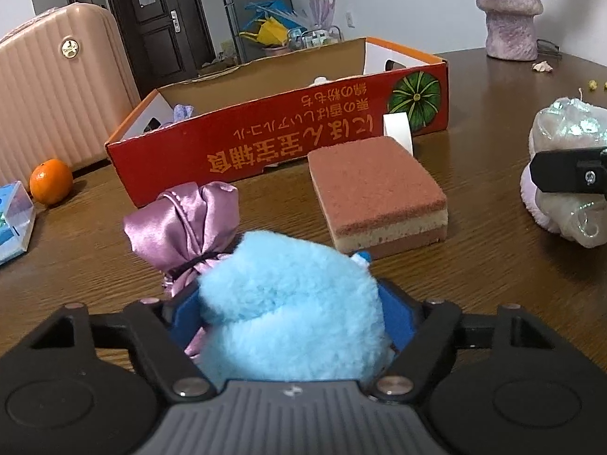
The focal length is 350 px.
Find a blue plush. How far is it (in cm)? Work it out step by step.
Location: (289, 309)
Edges: (201, 311), (380, 303)
Size in the image = √((380 - 201)² + (311 - 303)²) = 179 px
Actual size ≈ 6.8 cm
Depth = focal length × actual size / size in the image = 350 × 6.8 / 179 = 13.3 cm
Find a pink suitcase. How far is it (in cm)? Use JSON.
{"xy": [53, 88], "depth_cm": 36.9}
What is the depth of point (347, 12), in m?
1.718
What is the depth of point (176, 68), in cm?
427.1
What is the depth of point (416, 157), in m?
0.291
